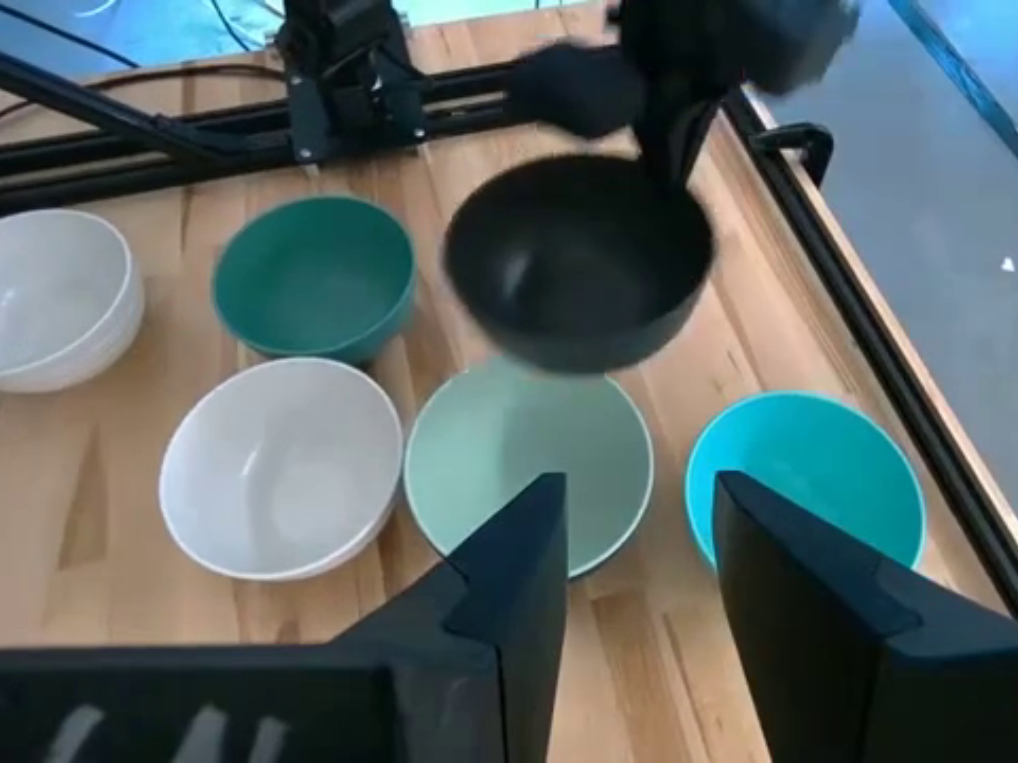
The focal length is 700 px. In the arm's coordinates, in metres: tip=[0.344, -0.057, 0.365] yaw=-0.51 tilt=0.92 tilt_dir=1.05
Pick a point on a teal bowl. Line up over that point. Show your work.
Teal bowl: pixel (790, 437)
Spot straight below the gripper: (591, 738)
Offset right in the picture ≈ 0.139 m
Offset up in the picture ≈ 0.186 m
Picture right, in the arm's axes = (cos(yaw), sin(yaw)) = (cos(-0.51), sin(-0.51)) = (0.873, -0.488)
Picture up, in the arm's axes = (-sin(yaw), cos(yaw)) = (0.488, 0.873)
Move = offset right · picture right + offset up · picture up = 0.139 · (0.873, -0.488) + 0.186 · (0.488, 0.873) = (0.212, 0.095) m
New position = tip + move = (0.344, -0.057) + (0.212, 0.095) = (0.556, 0.038) m
Length of the move = √(0.212² + 0.095²) = 0.232 m
Already lined up (within 0.02 m)? 0.232 ≥ 0.02, so no
